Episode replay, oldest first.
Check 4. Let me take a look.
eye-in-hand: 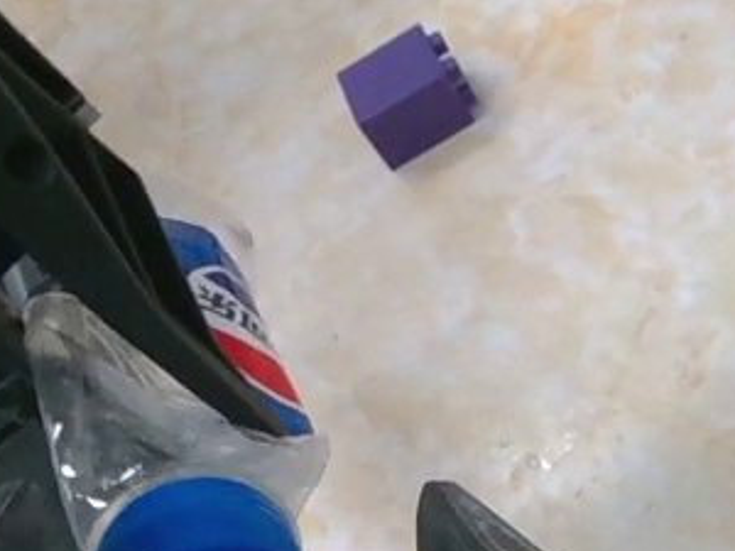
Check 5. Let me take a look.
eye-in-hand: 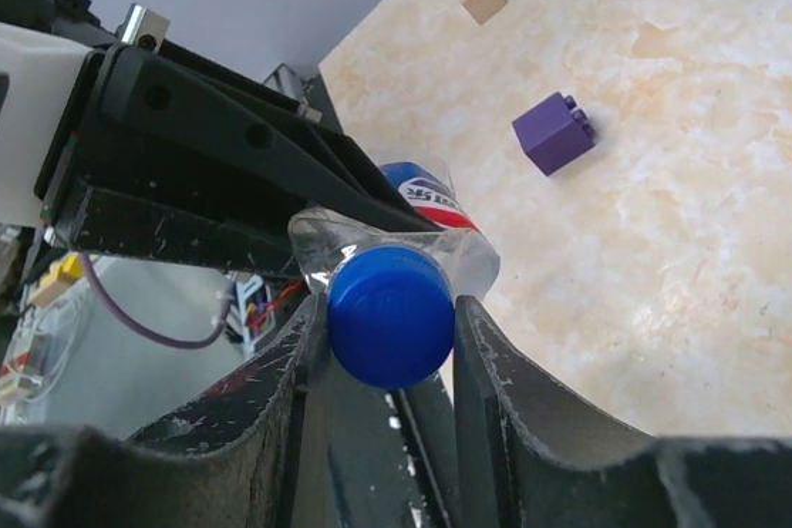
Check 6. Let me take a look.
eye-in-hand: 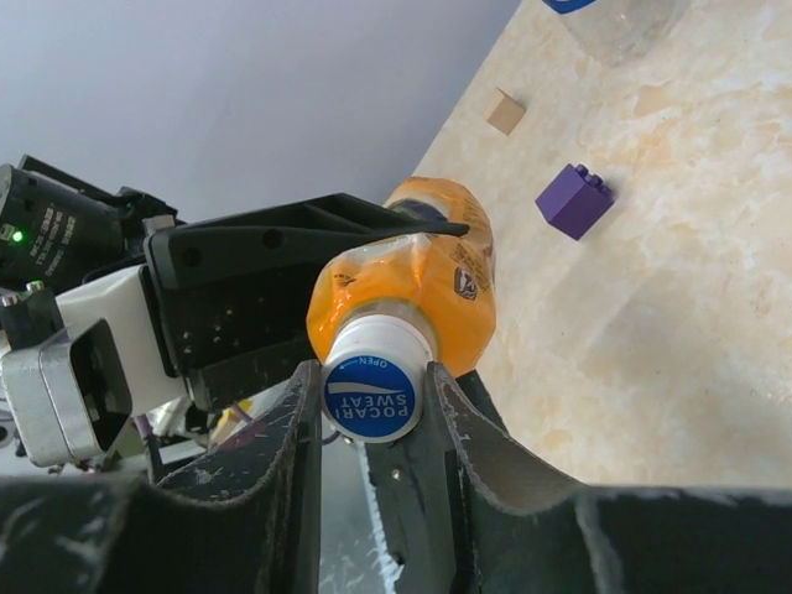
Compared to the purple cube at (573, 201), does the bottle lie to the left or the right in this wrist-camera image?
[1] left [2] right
[1] left
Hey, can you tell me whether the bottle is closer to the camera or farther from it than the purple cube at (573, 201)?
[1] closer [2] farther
[1] closer
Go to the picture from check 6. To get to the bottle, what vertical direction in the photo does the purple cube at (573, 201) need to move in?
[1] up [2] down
[2] down
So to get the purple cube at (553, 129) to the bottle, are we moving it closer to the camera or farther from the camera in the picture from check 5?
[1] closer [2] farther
[1] closer
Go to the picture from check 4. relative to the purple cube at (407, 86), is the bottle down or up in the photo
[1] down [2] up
[1] down
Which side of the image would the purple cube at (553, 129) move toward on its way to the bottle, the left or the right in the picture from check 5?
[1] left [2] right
[1] left
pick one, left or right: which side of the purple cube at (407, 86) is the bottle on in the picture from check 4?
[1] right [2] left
[2] left
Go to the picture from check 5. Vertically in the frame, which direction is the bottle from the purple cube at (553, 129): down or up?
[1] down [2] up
[1] down
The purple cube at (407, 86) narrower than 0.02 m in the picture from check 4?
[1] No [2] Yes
[1] No
